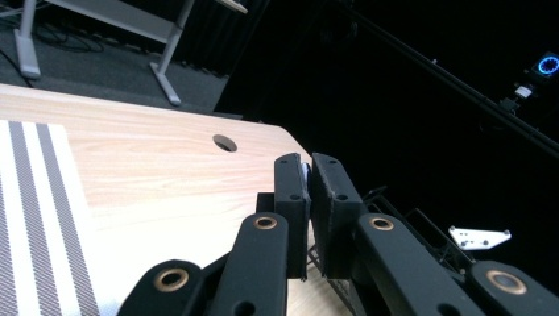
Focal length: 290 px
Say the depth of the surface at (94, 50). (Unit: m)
1.861 m
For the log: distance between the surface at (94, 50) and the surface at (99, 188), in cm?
199.8 cm
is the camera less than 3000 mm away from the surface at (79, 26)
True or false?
true
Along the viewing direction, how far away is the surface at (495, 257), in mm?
1079 mm
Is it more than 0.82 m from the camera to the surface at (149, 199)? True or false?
false
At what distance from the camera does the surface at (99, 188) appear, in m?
0.310 m
